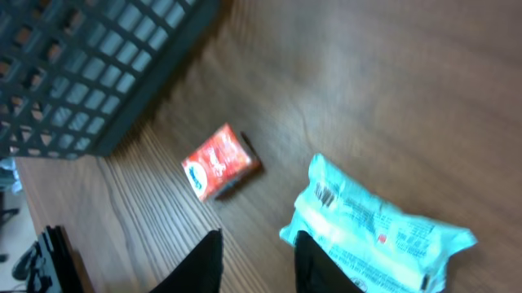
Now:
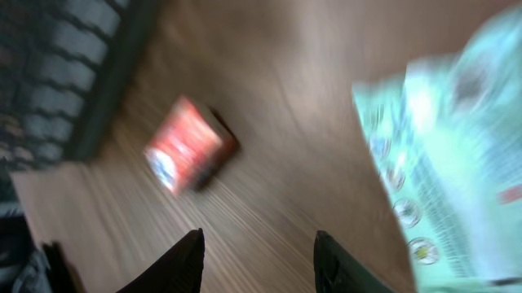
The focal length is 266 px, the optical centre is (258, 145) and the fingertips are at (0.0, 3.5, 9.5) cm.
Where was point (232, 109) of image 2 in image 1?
[259, 137]
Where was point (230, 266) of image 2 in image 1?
[241, 267]
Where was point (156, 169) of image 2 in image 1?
[189, 177]
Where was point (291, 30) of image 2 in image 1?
[317, 80]
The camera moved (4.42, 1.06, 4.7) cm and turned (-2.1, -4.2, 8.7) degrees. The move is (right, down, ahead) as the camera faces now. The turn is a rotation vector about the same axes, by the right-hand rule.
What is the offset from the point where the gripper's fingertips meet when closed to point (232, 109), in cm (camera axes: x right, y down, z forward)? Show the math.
Same point in image 1: (259, 137)
Lens distortion: small
Corrected for the turn = (259, 137) rotated by (2.1, 4.2, -8.7) degrees = (277, 126)
Parallax in x = 277 − 232 = 45 px
Pixels from centre = 277 − 258 = 19 px
Depth = (focal length × move right − pixels from centre × move ahead) ÷ parallax = (266 × 4.42 − 19 × 4.7) ÷ 45 = (1175.72 − 89.3) ÷ 45 = 1086.42 ÷ 45 = 24.1 cm
Right of the camera = (x − centre x) × depth ÷ focal length = (232 − 258) × 24.1 ÷ 266 = -2.4 cm
Down from the camera = (y − centre y) × depth ÷ focal length = (109 − 145) × 24.1 ÷ 266 = -3.3 cm
Offset = (right, down, depth) − fingertips = (-2.4, -3.3, 24.1) − (0.0, 3.5, 9.5) = (-2.4, -6.8, 14.6) cm
If I closed now, would that point be between the fingertips? no
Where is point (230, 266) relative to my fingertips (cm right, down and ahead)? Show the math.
Same point in image 1: (241, 267)
Lens distortion: small
Corrected for the turn = (241, 267) rotated by (2.1, 4.2, -8.7) degrees = (278, 255)
Parallax in x = 278 − 230 = 48 px
Pixels from centre = 278 − 258 = 20 px
Depth = (focal length × move right − pixels from centre × move ahead) ÷ parallax = (266 × 4.42 − 20 × 4.7) ÷ 48 = (1175.72 − 94) ÷ 48 = 1081.72 ÷ 48 = 22.5 cm
Right of the camera = (x − centre x) × depth ÷ focal length = (230 − 258) × 22.5 ÷ 266 = -2.4 cm
Down from the camera = (y − centre y) × depth ÷ focal length = (266 − 145) × 22.5 ÷ 266 = 10.2 cm
Offset = (right, down, depth) − fingertips = (-2.4, 10.2, 22.5) − (0.0, 3.5, 9.5) = (-2.4, 6.7, 13.0) cm
If I closed now, would that point be between the fingertips? no
